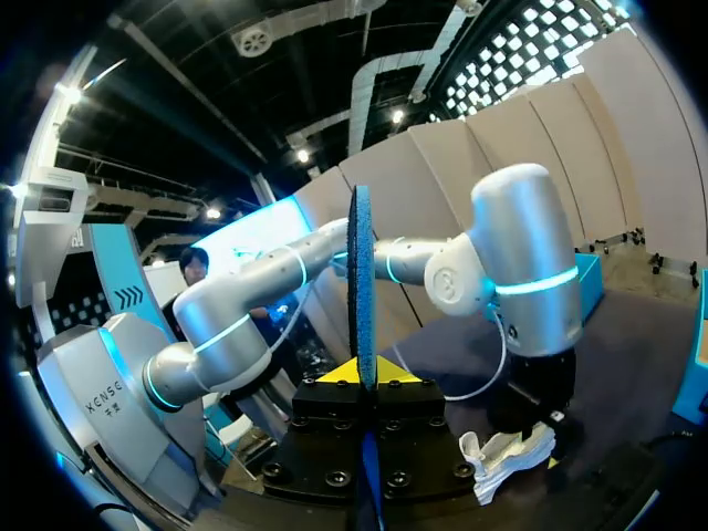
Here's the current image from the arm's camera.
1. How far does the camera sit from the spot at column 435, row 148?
It's about 1.75m away.
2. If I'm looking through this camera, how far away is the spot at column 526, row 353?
0.18m from the camera.
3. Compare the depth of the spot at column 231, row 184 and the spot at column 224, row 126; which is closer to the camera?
The spot at column 224, row 126 is closest.
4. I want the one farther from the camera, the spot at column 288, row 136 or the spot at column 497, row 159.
The spot at column 288, row 136 is the more distant one.
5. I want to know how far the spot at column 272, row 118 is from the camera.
Estimated at 3.74m.
